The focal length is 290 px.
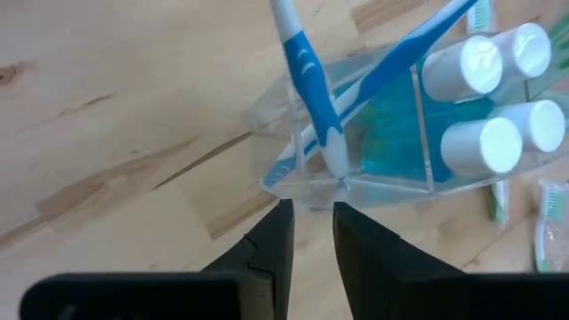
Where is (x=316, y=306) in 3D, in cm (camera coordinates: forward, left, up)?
(19.2, -1.9, -9.6)

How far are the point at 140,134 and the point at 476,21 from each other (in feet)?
0.853

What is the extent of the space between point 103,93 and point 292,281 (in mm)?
157

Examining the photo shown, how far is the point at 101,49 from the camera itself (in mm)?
152

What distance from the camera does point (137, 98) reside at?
0.519ft

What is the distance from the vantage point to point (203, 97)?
16.9cm

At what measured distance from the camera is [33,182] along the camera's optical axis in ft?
0.470

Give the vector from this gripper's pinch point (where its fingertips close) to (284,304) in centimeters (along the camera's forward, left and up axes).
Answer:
(-2.8, 1.1, -2.1)

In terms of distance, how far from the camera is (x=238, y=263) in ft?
0.204

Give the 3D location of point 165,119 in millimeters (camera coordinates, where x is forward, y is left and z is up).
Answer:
(163, 69, 24)

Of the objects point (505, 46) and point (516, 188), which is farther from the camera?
point (516, 188)

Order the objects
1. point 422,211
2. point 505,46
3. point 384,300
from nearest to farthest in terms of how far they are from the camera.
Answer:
1. point 384,300
2. point 505,46
3. point 422,211

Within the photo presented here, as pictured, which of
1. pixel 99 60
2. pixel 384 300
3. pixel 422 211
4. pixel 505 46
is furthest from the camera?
pixel 422 211

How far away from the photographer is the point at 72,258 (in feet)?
0.487

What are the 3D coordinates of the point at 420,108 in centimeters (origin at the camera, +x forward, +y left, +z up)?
(13.1, -6.1, 2.5)

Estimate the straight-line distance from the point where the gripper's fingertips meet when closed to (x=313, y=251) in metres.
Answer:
0.091

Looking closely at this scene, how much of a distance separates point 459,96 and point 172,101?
14.4cm

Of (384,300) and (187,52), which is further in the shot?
(187,52)

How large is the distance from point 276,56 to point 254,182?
8.1 cm

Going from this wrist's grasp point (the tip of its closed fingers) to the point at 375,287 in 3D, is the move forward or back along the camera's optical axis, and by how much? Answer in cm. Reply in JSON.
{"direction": "back", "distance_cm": 4.3}

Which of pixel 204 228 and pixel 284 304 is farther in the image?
pixel 204 228

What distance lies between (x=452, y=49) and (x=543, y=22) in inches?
9.52

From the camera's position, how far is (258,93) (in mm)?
179

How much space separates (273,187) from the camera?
18.2 cm

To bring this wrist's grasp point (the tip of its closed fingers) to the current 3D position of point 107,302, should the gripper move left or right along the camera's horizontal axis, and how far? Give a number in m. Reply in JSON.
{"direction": "left", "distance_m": 0.033}

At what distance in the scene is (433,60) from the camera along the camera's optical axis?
119 mm

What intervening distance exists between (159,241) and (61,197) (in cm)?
5.4
